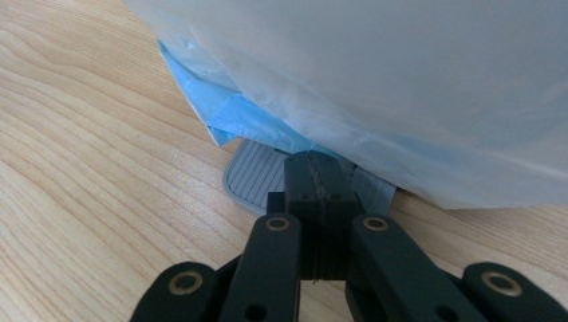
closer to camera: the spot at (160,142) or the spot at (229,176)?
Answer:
The spot at (229,176).
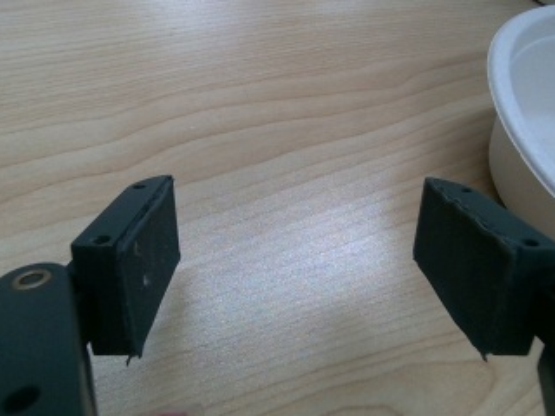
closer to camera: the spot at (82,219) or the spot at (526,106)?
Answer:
The spot at (82,219).
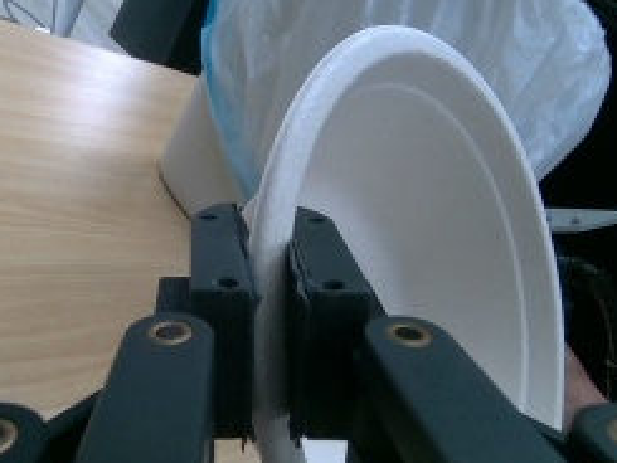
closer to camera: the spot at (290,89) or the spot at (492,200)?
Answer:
The spot at (492,200).
